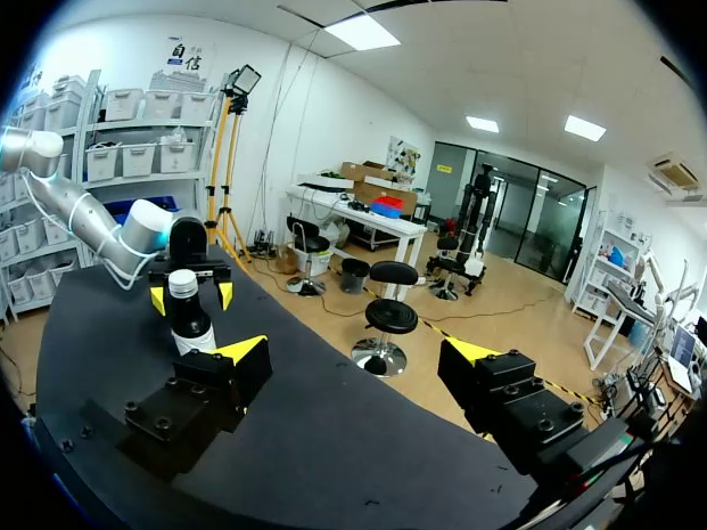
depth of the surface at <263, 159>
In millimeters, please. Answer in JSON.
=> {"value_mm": 2322}
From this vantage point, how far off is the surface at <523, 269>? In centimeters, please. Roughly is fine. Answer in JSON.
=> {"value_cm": 446}
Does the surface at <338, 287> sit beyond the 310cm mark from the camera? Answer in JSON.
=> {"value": false}
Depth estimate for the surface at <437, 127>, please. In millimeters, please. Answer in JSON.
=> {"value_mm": 4452}
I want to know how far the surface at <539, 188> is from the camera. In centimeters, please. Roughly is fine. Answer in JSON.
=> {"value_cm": 386}
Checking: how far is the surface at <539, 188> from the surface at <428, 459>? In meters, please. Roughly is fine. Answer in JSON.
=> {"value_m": 5.66}
